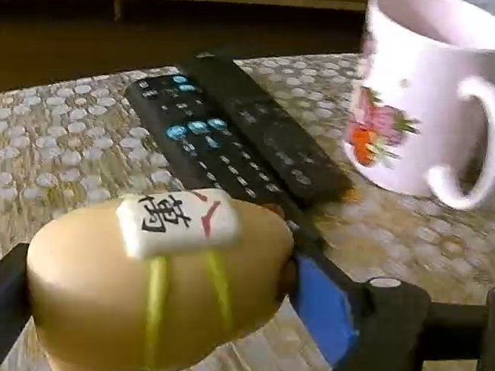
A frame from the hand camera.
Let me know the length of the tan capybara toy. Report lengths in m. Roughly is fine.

Best guess, 0.06 metres.

